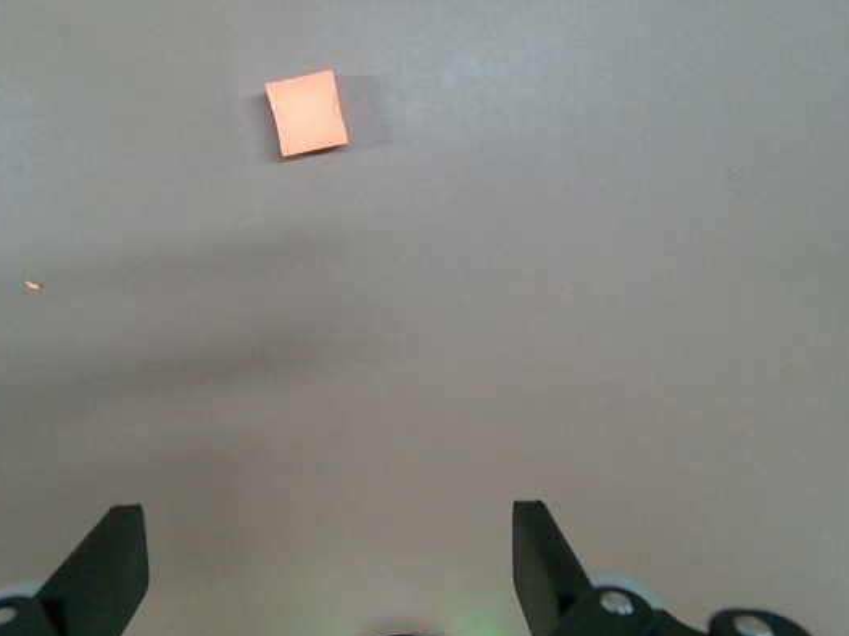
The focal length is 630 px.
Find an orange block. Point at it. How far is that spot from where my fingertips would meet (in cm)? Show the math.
Where the fingertips would meet: at (330, 511), depth ≈ 16.4 cm
Orange block: at (305, 103), depth ≈ 55.5 cm
Ahead = object depth - fingertip depth = 55.5 - 16.4 = 39.1 cm
Right of the fingertips ≈ -4.8 cm
Down from the fingertips ≈ -22.1 cm
Total distance = sqrt(ahead^2 + right^2 + down^2) = sqrt(39.1^2 + (-4.8)^2 + (-22.1)^2) = 45.2 cm
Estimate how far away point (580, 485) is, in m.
0.681
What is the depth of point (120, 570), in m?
0.134
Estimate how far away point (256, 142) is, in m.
0.600
